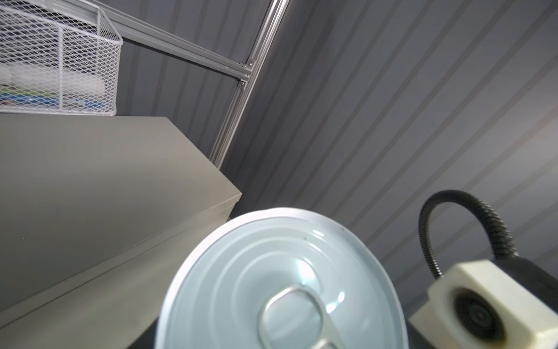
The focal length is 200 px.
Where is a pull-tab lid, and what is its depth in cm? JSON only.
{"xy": [282, 281], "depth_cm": 7.3}
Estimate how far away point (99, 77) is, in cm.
29.1
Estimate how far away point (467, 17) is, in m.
0.369
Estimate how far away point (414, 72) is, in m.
0.423
